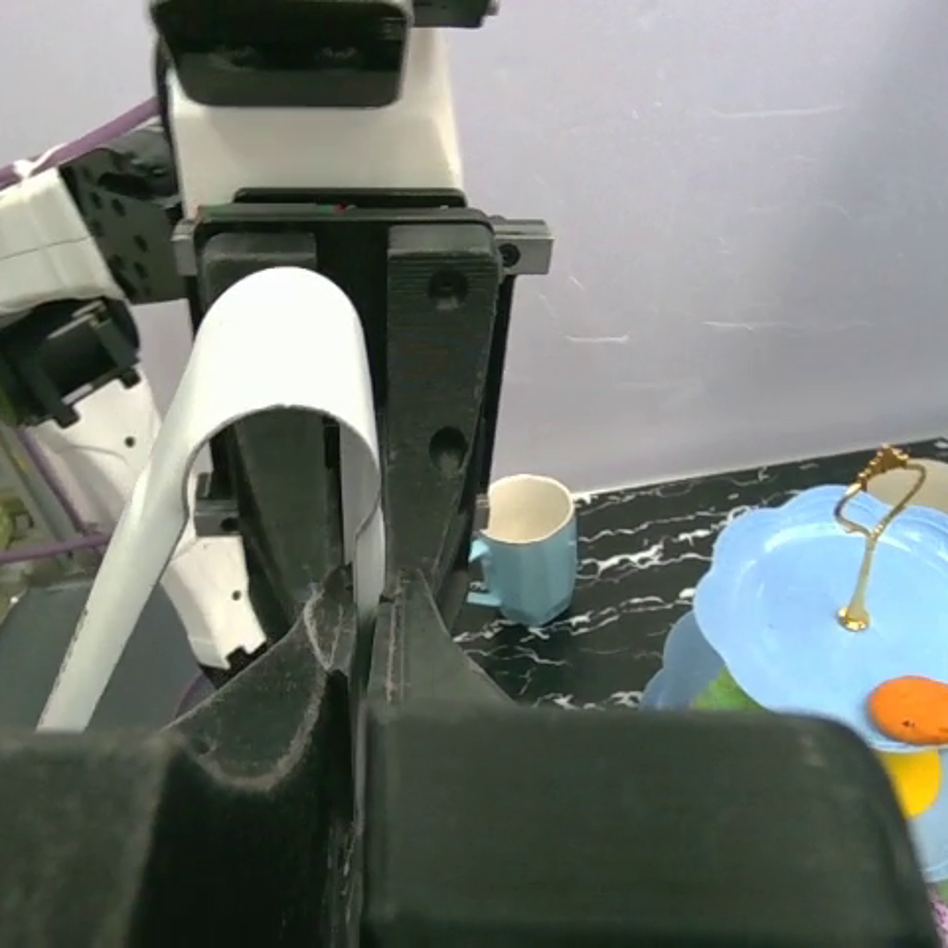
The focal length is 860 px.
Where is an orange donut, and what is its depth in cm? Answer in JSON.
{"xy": [923, 708], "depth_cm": 38.8}
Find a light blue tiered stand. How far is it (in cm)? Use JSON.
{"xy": [789, 593], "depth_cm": 45.1}
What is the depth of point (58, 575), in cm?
90.1
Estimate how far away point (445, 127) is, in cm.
17.2
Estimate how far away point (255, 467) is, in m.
0.170
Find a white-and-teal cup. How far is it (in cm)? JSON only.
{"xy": [528, 544], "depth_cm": 65.5}
